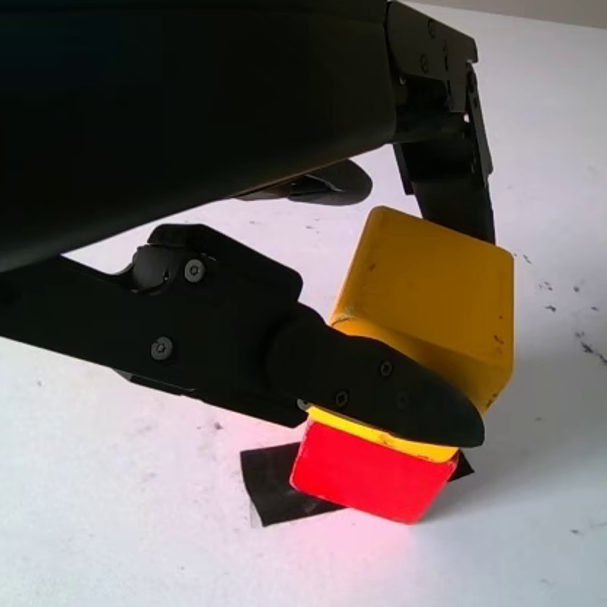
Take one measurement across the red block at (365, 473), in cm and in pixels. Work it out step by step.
Actual size ≈ 4.5 cm
Edges: (296, 458), (439, 490)
Size in the image = √((439 − 296)² + (490 − 458)²) = 147 px
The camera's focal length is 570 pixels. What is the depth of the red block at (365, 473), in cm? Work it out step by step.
Depth = focal length × actual size / size in the image = 570 × 4.5 / 147 = 17.4 cm
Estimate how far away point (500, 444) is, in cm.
22.5
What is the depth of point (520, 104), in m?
0.46
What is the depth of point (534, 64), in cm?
53.6
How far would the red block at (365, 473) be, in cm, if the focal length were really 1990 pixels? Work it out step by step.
Depth = focal length × actual size / size in the image = 1990 × 4.5 / 147 = 60.9 cm
